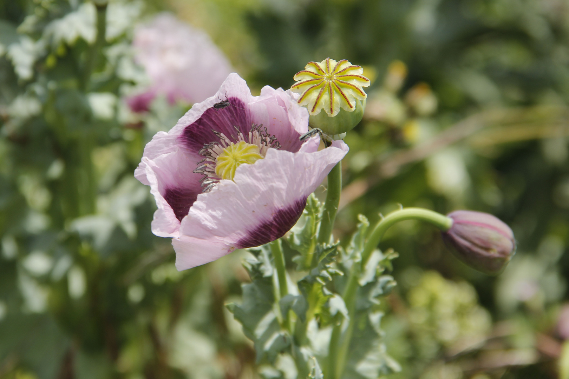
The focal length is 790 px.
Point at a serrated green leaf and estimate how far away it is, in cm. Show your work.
Location: (260, 308)
Edges: (255, 247), (269, 362)
Span in pixels = √((269 - 255)² + (362 - 247)²) = 116 px
True span ≈ 3.9 cm
Distance from the camera = focal length × true span / span in pixels = 790 × 3.9 / 116 = 26.6 cm
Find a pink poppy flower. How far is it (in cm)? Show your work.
Location: (234, 172)
Edges: (154, 232), (307, 116)
Span in pixels = √((307 - 154)² + (232 - 116)²) = 192 px
True span ≈ 5.7 cm
Distance from the camera = focal length × true span / span in pixels = 790 × 5.7 / 192 = 23.5 cm
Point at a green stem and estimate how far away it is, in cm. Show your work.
Location: (402, 217)
Edges: (366, 241), (443, 214)
Span in pixels = √((443 - 366)² + (241 - 214)²) = 82 px
True span ≈ 2.6 cm
Distance from the camera = focal length × true span / span in pixels = 790 × 2.6 / 82 = 25.0 cm
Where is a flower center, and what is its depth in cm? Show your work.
Location: (233, 154)
Edges: (196, 173), (273, 135)
Span in pixels = √((273 - 196)² + (173 - 135)²) = 86 px
True span ≈ 2.8 cm
Distance from the camera = focal length × true span / span in pixels = 790 × 2.8 / 86 = 25.7 cm
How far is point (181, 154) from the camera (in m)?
0.251
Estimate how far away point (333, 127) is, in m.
0.234
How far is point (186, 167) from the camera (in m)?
0.254
